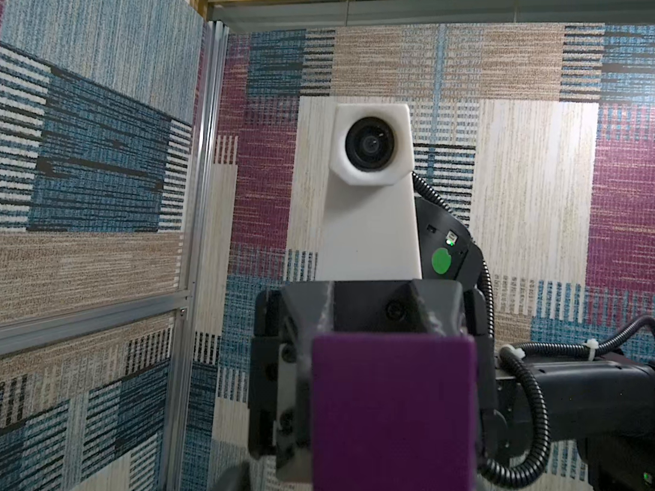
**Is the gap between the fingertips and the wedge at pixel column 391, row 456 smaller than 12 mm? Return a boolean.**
False

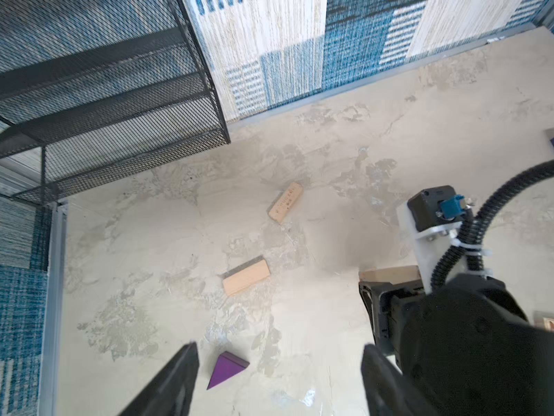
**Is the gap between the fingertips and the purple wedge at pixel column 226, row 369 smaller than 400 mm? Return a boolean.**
True

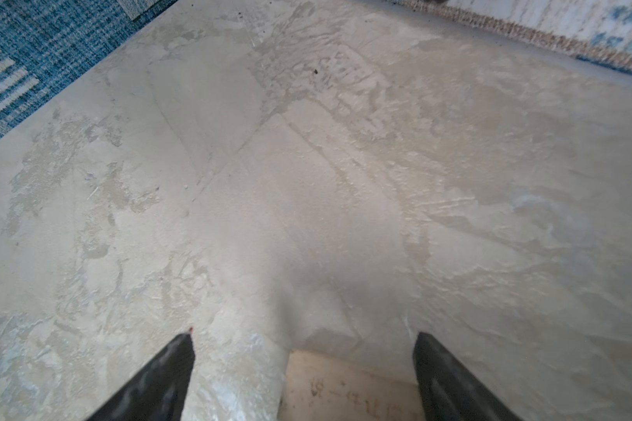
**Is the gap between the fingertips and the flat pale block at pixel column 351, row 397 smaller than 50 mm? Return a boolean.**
True

